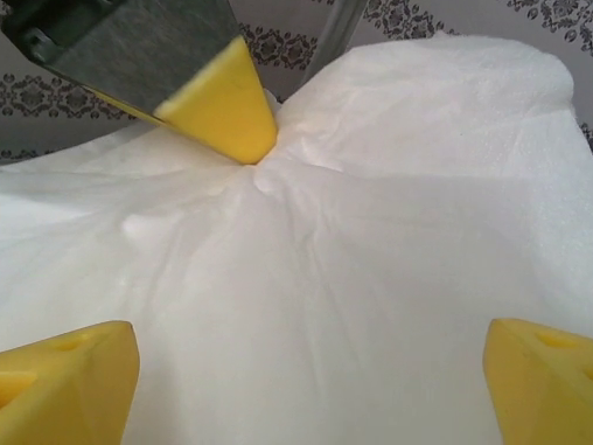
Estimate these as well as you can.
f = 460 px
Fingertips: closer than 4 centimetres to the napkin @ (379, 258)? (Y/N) N
